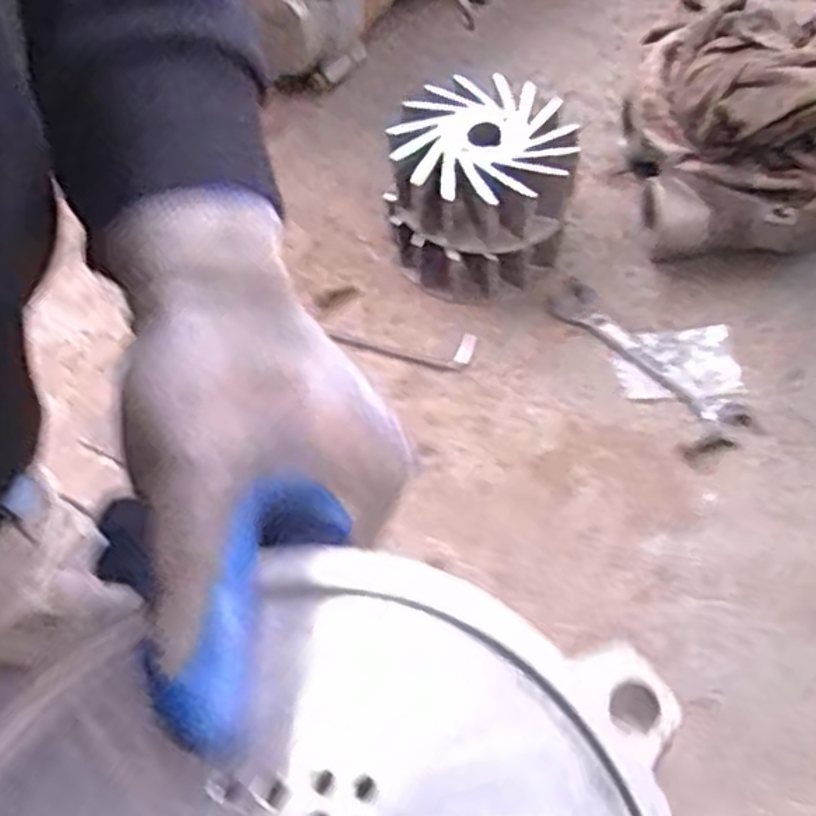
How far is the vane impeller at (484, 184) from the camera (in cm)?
68.6
